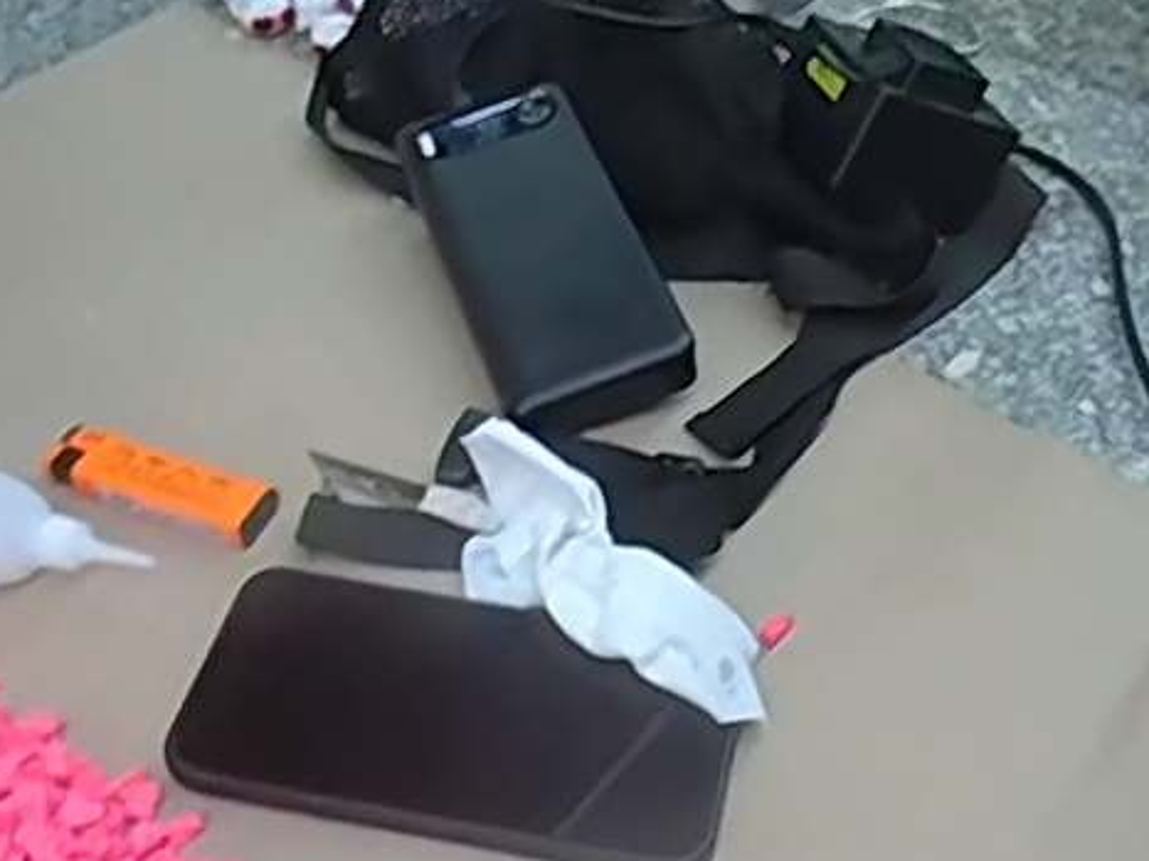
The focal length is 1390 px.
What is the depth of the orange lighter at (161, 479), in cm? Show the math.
Endpoints: (51, 447), (272, 519)
Physical size ≈ 8.0 cm
Size in pixels = √((272 - 51)² + (519 - 447)²) = 232 px
Depth = focal length × physical size / size in pixels = 1390 × 8.0 / 232 = 47.9 cm
